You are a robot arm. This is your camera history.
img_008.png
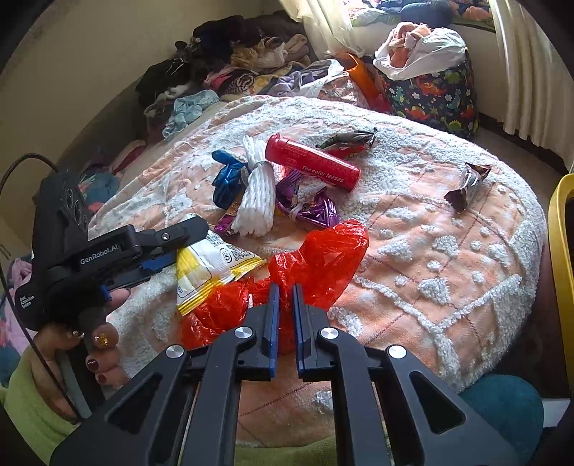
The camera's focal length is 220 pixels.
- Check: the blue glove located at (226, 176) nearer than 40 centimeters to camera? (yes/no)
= yes
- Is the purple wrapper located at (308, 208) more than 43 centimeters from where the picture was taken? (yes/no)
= no
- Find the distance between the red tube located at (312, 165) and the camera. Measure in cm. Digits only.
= 19.5
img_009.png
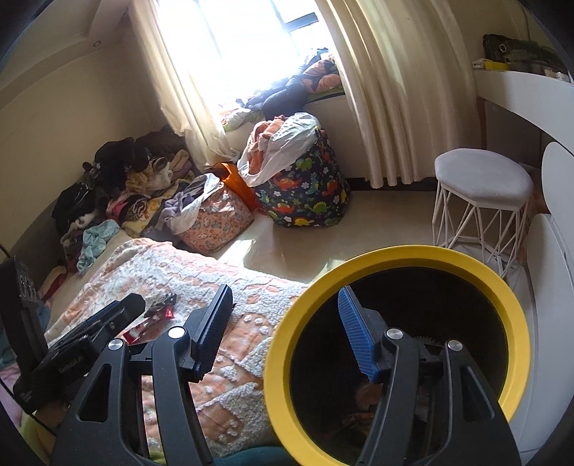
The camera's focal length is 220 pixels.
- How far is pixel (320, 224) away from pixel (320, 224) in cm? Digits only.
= 0.4
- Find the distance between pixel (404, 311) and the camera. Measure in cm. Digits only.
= 26.8
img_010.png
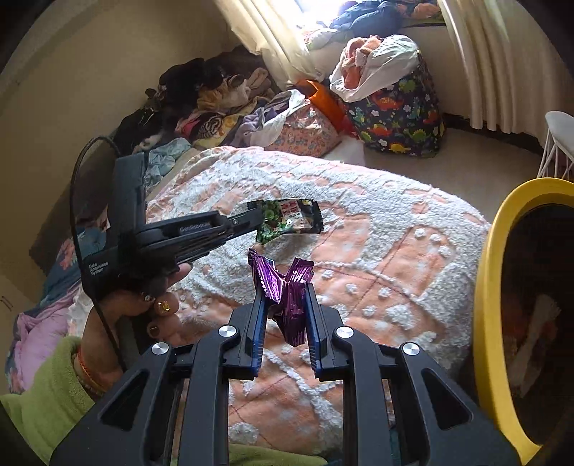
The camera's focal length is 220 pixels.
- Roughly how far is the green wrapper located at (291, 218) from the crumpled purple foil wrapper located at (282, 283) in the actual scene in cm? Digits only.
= 13.3
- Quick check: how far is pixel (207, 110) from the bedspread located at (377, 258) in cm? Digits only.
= 168.0
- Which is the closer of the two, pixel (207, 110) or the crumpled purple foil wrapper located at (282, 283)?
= crumpled purple foil wrapper located at (282, 283)
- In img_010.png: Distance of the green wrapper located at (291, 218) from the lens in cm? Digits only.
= 23.7
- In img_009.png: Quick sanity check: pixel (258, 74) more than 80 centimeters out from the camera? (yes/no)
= yes
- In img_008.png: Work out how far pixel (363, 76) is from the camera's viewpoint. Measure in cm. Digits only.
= 111.6
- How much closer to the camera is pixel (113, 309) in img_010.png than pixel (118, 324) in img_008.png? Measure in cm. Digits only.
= 10.1
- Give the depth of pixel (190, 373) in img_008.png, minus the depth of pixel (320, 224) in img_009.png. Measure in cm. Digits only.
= -116.4
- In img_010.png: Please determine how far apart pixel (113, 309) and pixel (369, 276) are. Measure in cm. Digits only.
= 20.9
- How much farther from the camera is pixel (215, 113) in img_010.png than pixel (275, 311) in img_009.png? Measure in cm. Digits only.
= 114.8
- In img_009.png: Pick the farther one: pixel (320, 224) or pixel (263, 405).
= pixel (320, 224)
